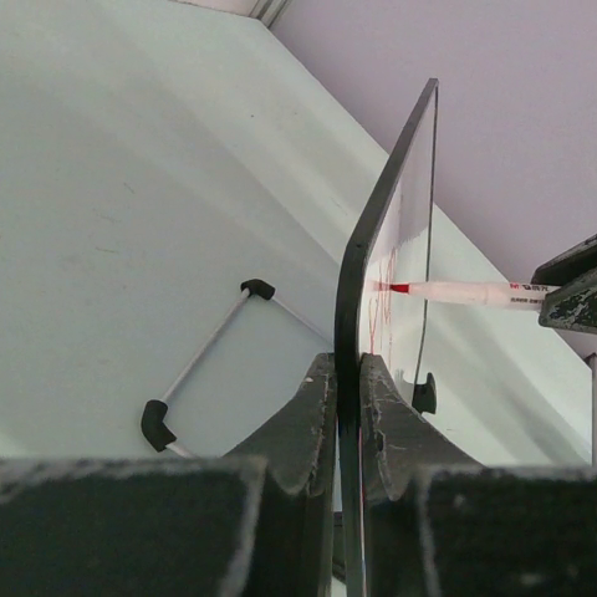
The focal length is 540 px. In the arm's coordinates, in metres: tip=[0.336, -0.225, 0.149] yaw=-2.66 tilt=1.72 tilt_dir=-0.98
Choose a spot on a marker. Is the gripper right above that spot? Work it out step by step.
Marker: pixel (506, 295)
Going straight down, the gripper lands at: (138, 563)
Error right in the image ≈ 0.055 m
Error up in the image ≈ 0.053 m
Image right, in the arm's axes = (cos(yaw), sin(yaw)) = (cos(-2.66), sin(-2.66)) = (-0.886, -0.463)
Image up, in the arm's axes = (-sin(yaw), cos(yaw)) = (0.463, -0.886)
Move = error right × image right + error up × image up = 0.055 × (-0.886, -0.463) + 0.053 × (0.463, -0.886) = (-0.024, -0.072) m
Target = tip + move = (0.336, -0.225) + (-0.024, -0.072) = (0.312, -0.297) m
Distance to move = √((-0.024)² + (-0.072)²) = 0.076 m
Lined up (within 0.02 m)? 0.076 ≥ 0.02, so no
